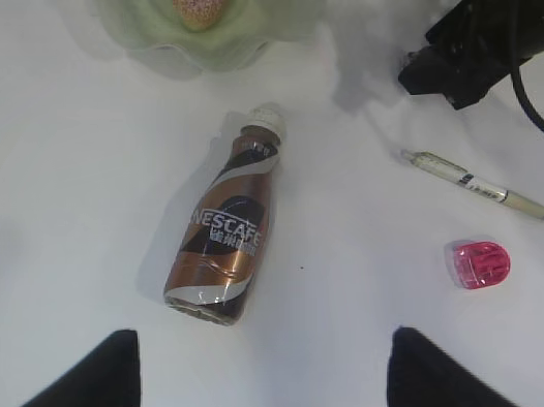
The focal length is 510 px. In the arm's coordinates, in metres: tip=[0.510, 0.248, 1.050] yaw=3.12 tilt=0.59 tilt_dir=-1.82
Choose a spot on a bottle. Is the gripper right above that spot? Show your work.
Bottle: pixel (219, 257)
Spot straight below the gripper: (205, 345)
Gap right in the picture ≈ 0.005 m
Gap up in the picture ≈ 0.058 m
Picture right, in the arm's axes = (cos(yaw), sin(yaw)) = (cos(3.12), sin(3.12)) = (-1.000, 0.022)
Picture up, in the arm's axes = (-sin(yaw), cos(yaw)) = (-0.022, -1.000)
Move = gap right × picture right + gap up × picture up = 0.005 × (-1.000, 0.022) + 0.058 × (-0.022, -1.000) = (-0.006, -0.058) m
New position = tip + move = (0.510, 0.248) + (-0.006, -0.058) = (0.504, 0.190) m
Distance to move = √((-0.006)² + (-0.058)²) = 0.058 m
Lined up (within 0.02 m)? 0.058 ≥ 0.02, so no
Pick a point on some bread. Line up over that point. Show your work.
Bread: pixel (191, 16)
Spot straight below the gripper: (205, 345)
Gap right in the picture ≈ -0.020 m
Gap up in the picture ≈ 0.256 m
Picture right, in the arm's axes = (cos(yaw), sin(yaw)) = (cos(3.12), sin(3.12)) = (-1.000, 0.022)
Picture up, in the arm's axes = (-sin(yaw), cos(yaw)) = (-0.022, -1.000)
Move = gap right × picture right + gap up × picture up = -0.020 × (-1.000, 0.022) + 0.256 × (-0.022, -1.000) = (0.014, -0.256) m
New position = tip + move = (0.510, 0.248) + (0.014, -0.256) = (0.524, -0.008) m
Distance to move = √(0.014² + (-0.256)²) = 0.256 m
Lined up before moving (within 0.02 m)? 0.256 ≥ 0.02, so no
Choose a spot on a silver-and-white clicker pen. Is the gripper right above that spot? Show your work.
Silver-and-white clicker pen: pixel (428, 162)
Spot straight below the gripper: (205, 345)
Gap right in the picture ≈ 0.186 m
Gap up in the picture ≈ 0.154 m
Picture right, in the arm's axes = (cos(yaw), sin(yaw)) = (cos(3.12), sin(3.12)) = (-1.000, 0.022)
Picture up, in the arm's axes = (-sin(yaw), cos(yaw)) = (-0.022, -1.000)
Move = gap right × picture right + gap up × picture up = 0.186 × (-1.000, 0.022) + 0.154 × (-0.022, -1.000) = (-0.189, -0.150) m
New position = tip + move = (0.510, 0.248) + (-0.189, -0.150) = (0.321, 0.098) m
Distance to move = √((-0.189)² + (-0.150)²) = 0.241 m
Lined up (within 0.02 m)? 0.241 ≥ 0.02, so no
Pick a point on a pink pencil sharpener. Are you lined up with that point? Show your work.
Pink pencil sharpener: pixel (481, 263)
Spot straight below the gripper: (205, 345)
Gap right in the picture ≈ 0.222 m
Gap up in the picture ≈ 0.067 m
Picture right, in the arm's axes = (cos(yaw), sin(yaw)) = (cos(3.12), sin(3.12)) = (-1.000, 0.022)
Picture up, in the arm's axes = (-sin(yaw), cos(yaw)) = (-0.022, -1.000)
Move = gap right × picture right + gap up × picture up = 0.222 × (-1.000, 0.022) + 0.067 × (-0.022, -1.000) = (-0.223, -0.062) m
New position = tip + move = (0.510, 0.248) + (-0.223, -0.062) = (0.287, 0.186) m
Distance to move = √((-0.223)² + (-0.062)²) = 0.231 m
Lined up (within 0.02 m)? 0.231 ≥ 0.02, so no
